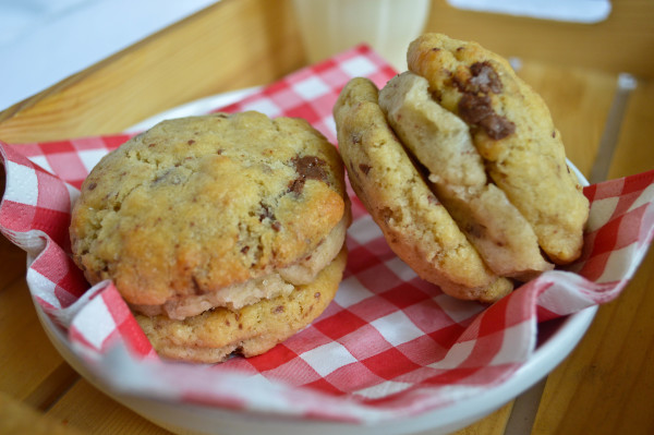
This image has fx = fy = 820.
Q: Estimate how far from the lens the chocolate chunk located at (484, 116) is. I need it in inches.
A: 8.2 inches
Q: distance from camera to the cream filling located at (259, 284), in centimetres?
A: 21.9 centimetres
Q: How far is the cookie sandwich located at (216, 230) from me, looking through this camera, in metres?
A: 0.209 metres
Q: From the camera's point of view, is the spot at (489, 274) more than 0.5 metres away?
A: No
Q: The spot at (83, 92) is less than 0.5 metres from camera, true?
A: Yes
